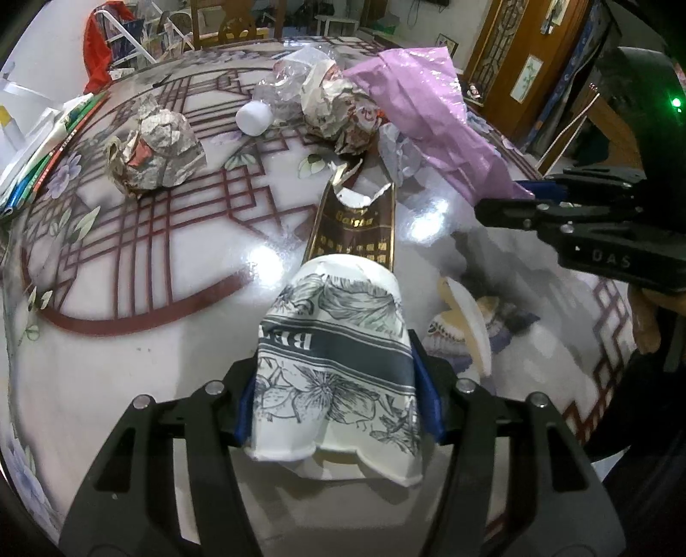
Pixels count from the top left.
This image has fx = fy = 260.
<question>What's the distance to the spot at x=347, y=187 from the camera position?</question>
<answer>Roughly 19.4 cm.</answer>
<question>How much is the distance from the spot at x=341, y=124 to the spot at x=479, y=334?</question>
<answer>18.4 cm or so.</answer>
<question>In this picture, how far from the camera is the spot at x=166, y=168?</question>
<answer>About 15.4 cm from the camera.</answer>
<question>Out of the spot at x=341, y=124 and the spot at x=154, y=87, which is closer in?</question>
<answer>The spot at x=341, y=124.</answer>
<question>Do you think the spot at x=479, y=334 or the spot at x=425, y=183 is closer to the camera?</question>
<answer>I'd say the spot at x=479, y=334.</answer>
<question>what is distance between the spot at x=154, y=87 and the spot at x=166, y=168</question>
<answer>My estimate is 33.0 cm.</answer>
